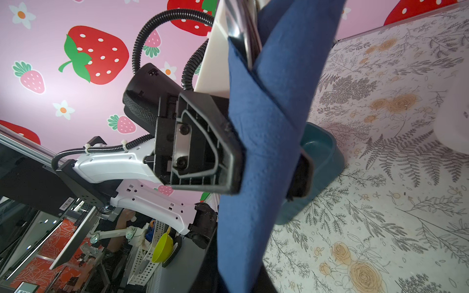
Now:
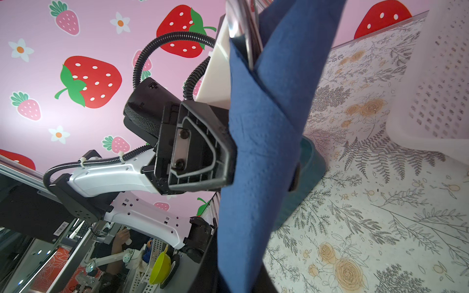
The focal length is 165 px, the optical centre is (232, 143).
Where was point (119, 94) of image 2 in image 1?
[125, 71]
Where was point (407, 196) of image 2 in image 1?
[440, 203]
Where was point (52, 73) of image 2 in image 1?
[55, 43]
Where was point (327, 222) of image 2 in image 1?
[343, 221]
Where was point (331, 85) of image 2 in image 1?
[354, 76]
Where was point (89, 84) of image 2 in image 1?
[94, 58]
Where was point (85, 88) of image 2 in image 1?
[90, 62]
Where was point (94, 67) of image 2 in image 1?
[100, 40]
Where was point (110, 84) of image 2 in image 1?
[116, 59]
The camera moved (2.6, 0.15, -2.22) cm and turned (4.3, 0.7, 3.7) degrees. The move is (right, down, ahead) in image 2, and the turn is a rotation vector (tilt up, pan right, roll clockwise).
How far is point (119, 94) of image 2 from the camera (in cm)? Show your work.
In image 1: (125, 71)
Lens distortion: small
Corrected for the turn = (125, 71) rotated by (-4.3, -0.7, -3.7) degrees = (121, 92)
Shift in x = 121 - 119 = 2 px, too small to triangulate
Estimated depth ~ 61.6 cm
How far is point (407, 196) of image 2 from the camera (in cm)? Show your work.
In image 1: (440, 203)
Lens distortion: small
Corrected for the turn = (440, 203) rotated by (-4.3, -0.7, -3.7) degrees = (444, 203)
Shift in x = 444 - 407 = 37 px
Pixels from centre = 444 - 232 = 212 px
Depth = (focal length * move right - pixels from centre * move ahead) / shift = (165 * 2.6 - 212 * (-2.22)) / 37 = (429 - (-470.64)) / 37 = 899.64 / 37 = 24.3 cm
